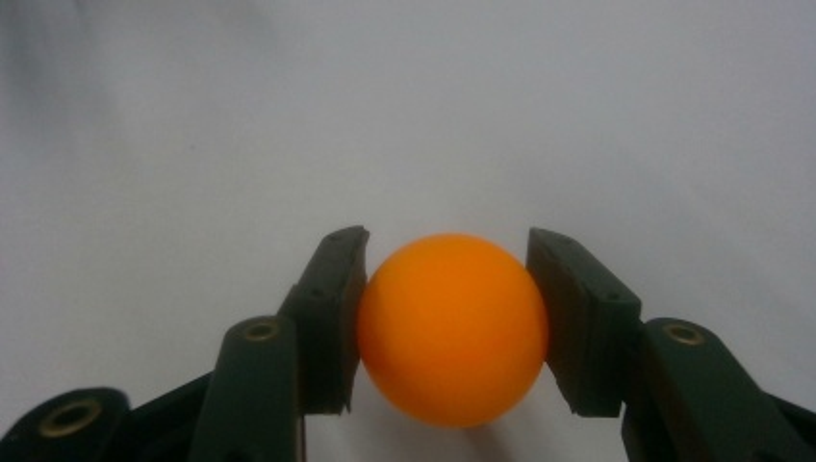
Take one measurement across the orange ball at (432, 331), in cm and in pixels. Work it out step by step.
Actual size ≈ 3.6 cm
Endpoints: (358, 331), (547, 331)
Size in the image = 547 − 358 = 189 px
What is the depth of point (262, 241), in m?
0.15
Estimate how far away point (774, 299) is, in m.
0.14
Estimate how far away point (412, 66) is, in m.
0.20
